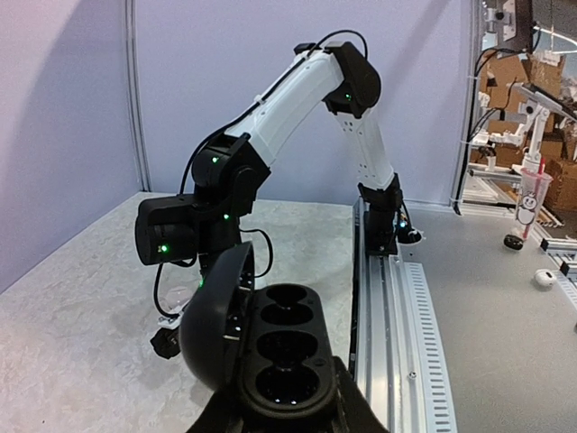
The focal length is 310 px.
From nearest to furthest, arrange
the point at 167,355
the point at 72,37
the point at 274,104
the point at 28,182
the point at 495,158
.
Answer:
the point at 167,355, the point at 274,104, the point at 28,182, the point at 72,37, the point at 495,158

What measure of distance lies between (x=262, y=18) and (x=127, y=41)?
46.0 centimetres

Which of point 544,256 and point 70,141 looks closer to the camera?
point 544,256

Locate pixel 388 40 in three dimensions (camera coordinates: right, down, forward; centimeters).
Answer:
(26.8, -45.1, 69.0)

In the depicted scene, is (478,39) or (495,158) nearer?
(478,39)

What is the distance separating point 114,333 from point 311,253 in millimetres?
407

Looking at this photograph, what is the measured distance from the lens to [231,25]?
0.755 metres

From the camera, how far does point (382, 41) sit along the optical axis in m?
0.696

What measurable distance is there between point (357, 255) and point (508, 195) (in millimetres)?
730

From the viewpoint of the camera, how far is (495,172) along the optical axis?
1.095 meters

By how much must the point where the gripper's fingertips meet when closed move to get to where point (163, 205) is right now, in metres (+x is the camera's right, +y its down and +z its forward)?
(-0.127, -0.060, 0.210)

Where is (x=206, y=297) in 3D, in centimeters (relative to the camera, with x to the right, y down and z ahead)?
(-2.1, 2.3, 7.9)

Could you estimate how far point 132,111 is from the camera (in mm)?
904

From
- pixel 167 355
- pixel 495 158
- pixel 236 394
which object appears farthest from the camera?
pixel 495 158

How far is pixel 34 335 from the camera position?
0.373 metres

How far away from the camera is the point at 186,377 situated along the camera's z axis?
0.351 metres

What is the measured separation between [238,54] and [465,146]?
27.16 inches

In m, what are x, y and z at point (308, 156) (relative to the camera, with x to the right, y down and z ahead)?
(0.065, -0.159, 0.868)

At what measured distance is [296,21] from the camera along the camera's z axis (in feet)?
2.352

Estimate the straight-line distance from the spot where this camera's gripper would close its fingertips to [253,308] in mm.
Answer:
24

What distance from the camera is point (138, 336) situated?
0.410 m

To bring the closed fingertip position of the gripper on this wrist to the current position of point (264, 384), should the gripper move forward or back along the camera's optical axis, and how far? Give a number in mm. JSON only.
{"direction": "back", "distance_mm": 25}

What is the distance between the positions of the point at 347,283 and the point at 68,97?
2.667ft

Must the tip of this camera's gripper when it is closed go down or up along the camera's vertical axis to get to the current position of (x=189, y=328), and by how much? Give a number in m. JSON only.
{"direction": "up", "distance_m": 0.022}

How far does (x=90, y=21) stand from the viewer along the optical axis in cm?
63.4

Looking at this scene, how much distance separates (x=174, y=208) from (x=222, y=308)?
0.825 ft

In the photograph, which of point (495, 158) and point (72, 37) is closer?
point (72, 37)
